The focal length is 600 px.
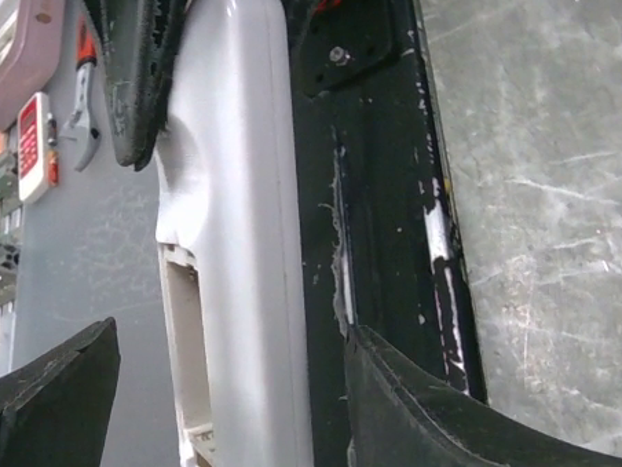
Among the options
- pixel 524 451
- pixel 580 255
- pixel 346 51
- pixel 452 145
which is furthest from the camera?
pixel 346 51

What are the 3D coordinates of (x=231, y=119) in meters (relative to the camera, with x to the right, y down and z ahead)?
(-0.015, -0.022, 0.115)

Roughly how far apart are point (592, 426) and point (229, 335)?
0.209 meters

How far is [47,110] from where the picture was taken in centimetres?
67.7

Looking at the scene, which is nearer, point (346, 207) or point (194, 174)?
point (194, 174)

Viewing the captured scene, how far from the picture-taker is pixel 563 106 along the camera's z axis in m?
0.313

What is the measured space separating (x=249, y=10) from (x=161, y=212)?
52 millimetres

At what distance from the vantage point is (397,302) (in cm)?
34.0

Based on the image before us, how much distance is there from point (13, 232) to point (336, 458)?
527mm

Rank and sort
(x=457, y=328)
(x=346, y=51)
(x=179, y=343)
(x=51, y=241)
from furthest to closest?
(x=51, y=241) > (x=346, y=51) > (x=457, y=328) > (x=179, y=343)

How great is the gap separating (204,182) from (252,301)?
2.6 cm

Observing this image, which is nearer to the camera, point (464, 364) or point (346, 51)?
point (464, 364)

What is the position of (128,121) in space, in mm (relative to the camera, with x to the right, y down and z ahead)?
(-39, -24, 126)

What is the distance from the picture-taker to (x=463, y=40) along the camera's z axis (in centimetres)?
36.0

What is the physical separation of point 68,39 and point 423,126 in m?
0.515

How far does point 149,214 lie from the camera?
0.507 metres

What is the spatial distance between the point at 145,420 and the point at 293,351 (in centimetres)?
36.0

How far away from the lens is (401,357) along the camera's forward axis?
0.121 metres

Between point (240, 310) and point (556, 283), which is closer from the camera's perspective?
point (240, 310)

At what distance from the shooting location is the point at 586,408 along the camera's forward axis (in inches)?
10.62

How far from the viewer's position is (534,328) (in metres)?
0.292

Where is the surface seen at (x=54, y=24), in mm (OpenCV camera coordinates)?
(-308, -251, 698)

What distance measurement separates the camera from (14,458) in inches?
3.10
